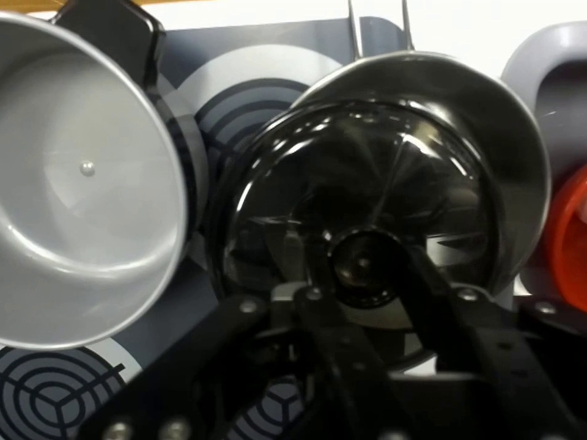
Is point <537, 218> at less than 27 centimetres from the camera?
Yep
Where along the depth axis is point <151, 71>, counting from the camera? In cm, please. A rough figure will do. Don't use digits.
Fifteen centimetres
What depth does the camera see point <258, 90> at? In cm, please. A rough figure will do. Don't use digits.
Twenty centimetres
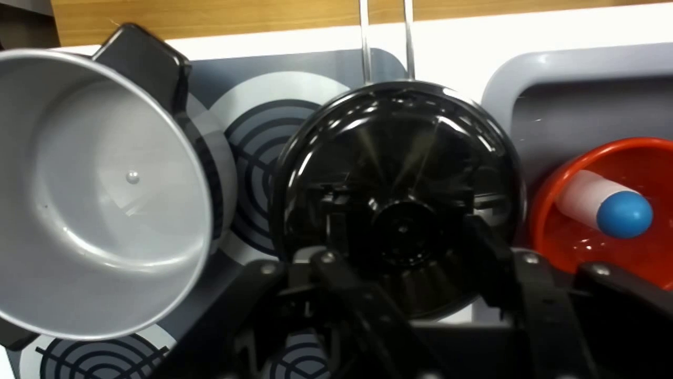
Is point <480, 321> at less than 53 centimetres from the camera?
Yep
Where along the depth axis is point <89, 252>, counting from the camera? In cm, please. A rough figure will do. Don't use digits.
Twenty-two centimetres
What depth does the camera see point <597, 238> at? In cm, please. A rough figure will do. Don't use digits.
Twenty-six centimetres
